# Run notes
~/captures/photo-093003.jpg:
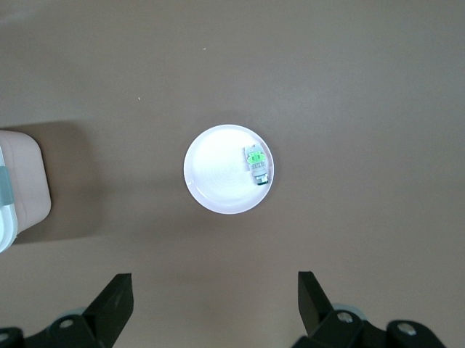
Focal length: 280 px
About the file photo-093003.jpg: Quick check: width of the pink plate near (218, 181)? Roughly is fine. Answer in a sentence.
The width across the pink plate near (218, 181) works out to 186 mm.
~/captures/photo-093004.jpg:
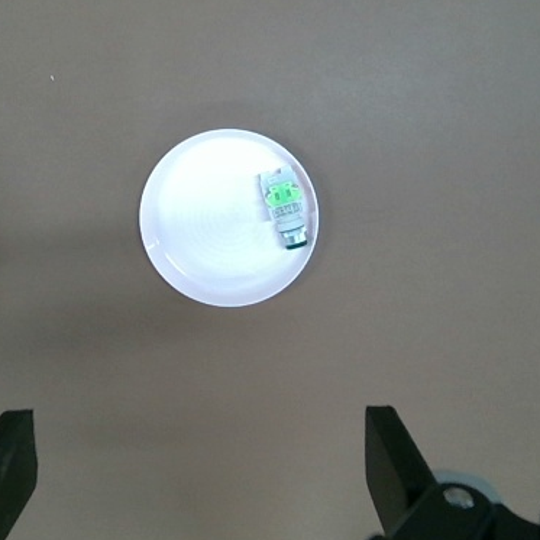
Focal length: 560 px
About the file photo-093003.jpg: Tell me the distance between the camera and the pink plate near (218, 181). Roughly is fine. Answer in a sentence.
The distance between the camera and the pink plate near (218, 181) comes out to 588 mm.
